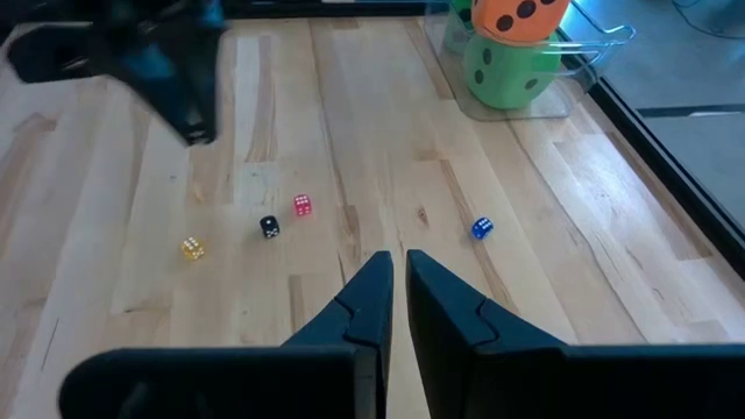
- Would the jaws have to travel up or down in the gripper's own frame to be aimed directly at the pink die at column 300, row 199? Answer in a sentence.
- To aim directly at the pink die at column 300, row 199, the end effector must shift, in its own frame, down.
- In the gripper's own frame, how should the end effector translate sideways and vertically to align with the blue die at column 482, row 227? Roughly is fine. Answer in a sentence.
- To center the blue die at column 482, row 227 on the tool axis, the gripper moves 89 millimeters to the right and 80 millimeters down.
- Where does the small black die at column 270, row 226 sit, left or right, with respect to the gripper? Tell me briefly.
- From what I can see, left.
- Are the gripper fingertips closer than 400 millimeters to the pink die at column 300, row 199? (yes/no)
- yes
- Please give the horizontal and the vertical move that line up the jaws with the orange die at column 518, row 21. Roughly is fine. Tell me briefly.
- 133 millimeters to the right and 97 millimeters up, roughly.
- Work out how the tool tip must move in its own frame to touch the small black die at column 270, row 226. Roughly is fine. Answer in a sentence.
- The fingertips will meet the small black die at column 270, row 226 after a gripper-frame move of 96 millimeters to the left, 72 millimeters down and 201 millimeters forward.
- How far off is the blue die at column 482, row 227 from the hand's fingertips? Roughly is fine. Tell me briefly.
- roughly 247 millimeters
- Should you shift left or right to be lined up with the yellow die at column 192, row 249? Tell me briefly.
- Should be left.
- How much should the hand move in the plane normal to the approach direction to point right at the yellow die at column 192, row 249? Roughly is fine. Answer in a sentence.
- The alignment correction needed for the yellow die at column 192, row 249 in the gripper's own frame is 157 millimeters to the left and 85 millimeters down.
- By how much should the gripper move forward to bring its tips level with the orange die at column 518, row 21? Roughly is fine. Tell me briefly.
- About 313 millimeters.
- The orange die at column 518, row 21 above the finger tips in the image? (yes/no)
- Yes.
